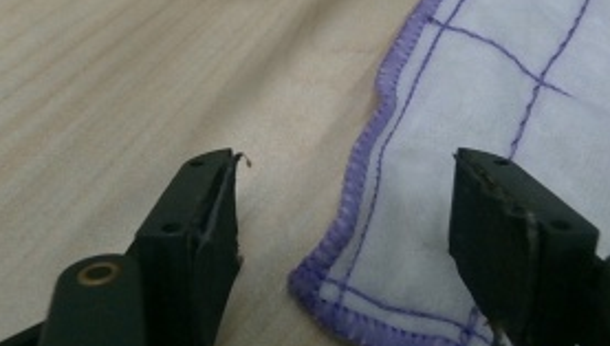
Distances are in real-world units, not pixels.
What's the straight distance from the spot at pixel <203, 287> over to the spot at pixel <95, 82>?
Approximately 77 millimetres.
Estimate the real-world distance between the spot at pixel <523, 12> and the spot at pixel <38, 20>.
Roughly 143 millimetres.
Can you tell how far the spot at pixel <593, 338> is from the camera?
Approximately 68 millimetres.
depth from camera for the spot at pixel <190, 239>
About 70 millimetres.
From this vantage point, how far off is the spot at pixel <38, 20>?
It's about 130 millimetres away.
